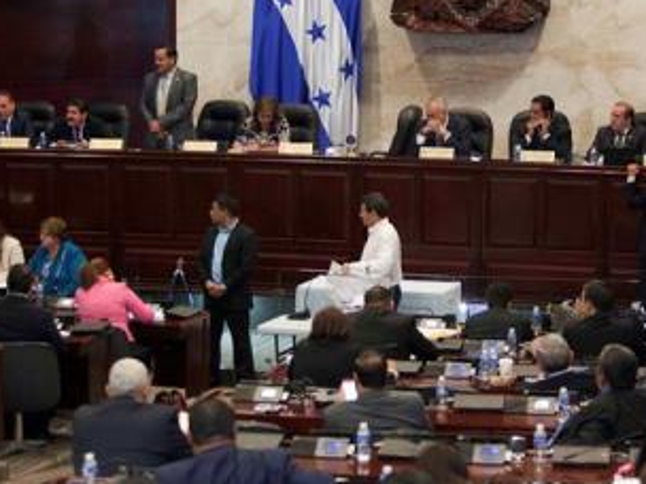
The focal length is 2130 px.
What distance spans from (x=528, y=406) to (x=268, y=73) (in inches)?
385

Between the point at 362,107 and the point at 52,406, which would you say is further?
the point at 362,107

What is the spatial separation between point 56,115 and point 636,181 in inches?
234

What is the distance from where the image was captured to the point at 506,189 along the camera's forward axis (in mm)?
17256

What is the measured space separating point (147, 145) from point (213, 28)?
1865 millimetres

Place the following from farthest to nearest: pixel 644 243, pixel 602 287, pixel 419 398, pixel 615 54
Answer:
pixel 615 54
pixel 644 243
pixel 602 287
pixel 419 398

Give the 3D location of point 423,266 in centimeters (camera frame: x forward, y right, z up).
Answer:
(1745, 83, -20)

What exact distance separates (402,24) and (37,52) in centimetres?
391

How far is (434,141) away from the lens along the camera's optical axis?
17662 millimetres

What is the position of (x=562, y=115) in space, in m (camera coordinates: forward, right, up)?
(17.56, 1.97, 1.04)

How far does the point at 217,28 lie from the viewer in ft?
66.3

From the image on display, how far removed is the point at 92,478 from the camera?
27.7 ft

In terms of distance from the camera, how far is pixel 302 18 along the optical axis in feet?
65.0

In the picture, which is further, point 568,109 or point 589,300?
point 568,109

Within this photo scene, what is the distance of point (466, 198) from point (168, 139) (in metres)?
2.65

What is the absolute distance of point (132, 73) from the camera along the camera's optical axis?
69.6ft

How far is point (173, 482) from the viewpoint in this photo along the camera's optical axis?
26.0 feet

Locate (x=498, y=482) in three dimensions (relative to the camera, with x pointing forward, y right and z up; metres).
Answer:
(8.46, 0.69, -0.96)

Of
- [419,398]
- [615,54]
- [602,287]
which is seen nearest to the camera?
[419,398]

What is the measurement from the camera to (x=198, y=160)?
1765 centimetres

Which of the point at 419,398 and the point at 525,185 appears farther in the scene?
the point at 525,185

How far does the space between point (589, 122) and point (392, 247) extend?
5.14 meters

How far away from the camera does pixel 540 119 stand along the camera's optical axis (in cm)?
1751
